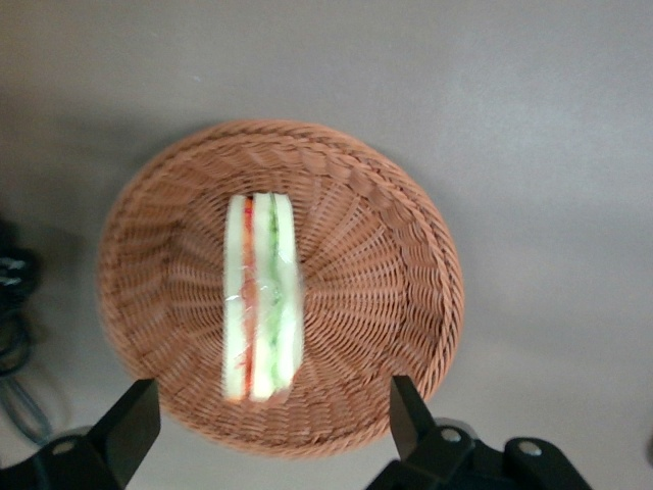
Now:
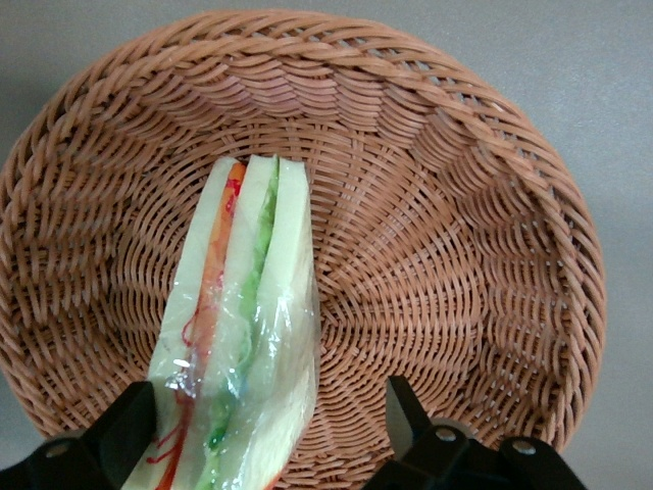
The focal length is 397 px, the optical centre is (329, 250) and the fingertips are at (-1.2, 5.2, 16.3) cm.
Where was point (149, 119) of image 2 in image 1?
[192, 175]
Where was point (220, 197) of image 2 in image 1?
[241, 218]
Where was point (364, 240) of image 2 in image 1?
[324, 240]
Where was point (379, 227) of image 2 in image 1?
[332, 232]
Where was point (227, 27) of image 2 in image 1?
[239, 129]
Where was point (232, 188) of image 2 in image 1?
[246, 213]
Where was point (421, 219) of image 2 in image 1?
[358, 226]
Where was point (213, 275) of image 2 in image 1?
[249, 262]
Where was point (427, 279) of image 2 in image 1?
[365, 262]
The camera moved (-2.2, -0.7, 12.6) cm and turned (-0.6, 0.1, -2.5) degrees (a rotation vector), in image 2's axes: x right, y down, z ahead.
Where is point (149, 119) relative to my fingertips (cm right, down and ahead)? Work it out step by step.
In image 1: (192, 175)
Lens distortion: small
With the camera's turn undone = (192, 175) rotated by (0.6, -0.1, 2.5) degrees = (194, 165)
Shift in y = 165 − 119 = 46 px
Pixels from centre = 165 − 250 = -85 px
Depth = (focal length × move down − pixels from centre × move ahead) / shift = (397 × (-0.7) − (-85) × 12.6) / 46 = (-277.9 − (-1071)) / 46 = 793.1 / 46 = 17.2 cm
Right of the camera = (x − centre x) × depth / focal length = (149 − 329) × 17.2 / 397 = -7.8 cm
Down from the camera = (y − centre y) × depth / focal length = (119 − 250) × 17.2 / 397 = -5.7 cm
Offset = (right, down, depth) − fingertips = (-7.8, -5.7, 17.2) − (-1.2, 5.2, 16.3) = (-6.6, -10.9, 0.9) cm
Between the fingers? no
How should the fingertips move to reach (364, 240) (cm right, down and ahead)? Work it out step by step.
In image 1: (324, 240)
Lens distortion: small
With the camera's turn undone = (324, 240) rotated by (0.6, -0.1, 2.5) degrees = (324, 236)
Shift in x = 324 − 364 = -40 px
Pixels from centre = 324 − 329 = -5 px
Depth = (focal length × move right − pixels from centre × move ahead) / shift = (397 × (-2.2) − (-5) × 12.6) / (-40) = (-873.4 − (-63)) / (-40) = -810.4 / (-40) = 20.3 cm
Right of the camera = (x − centre x) × depth / focal length = (364 − 329) × 20.3 / 397 = 1.8 cm
Down from the camera = (y − centre y) × depth / focal length = (240 − 250) × 20.3 / 397 = -0.5 cm
Offset = (right, down, depth) − fingertips = (1.8, -0.5, 20.3) − (-1.2, 5.2, 16.3) = (3.0, -5.7, 4.0) cm
Between the fingers? no
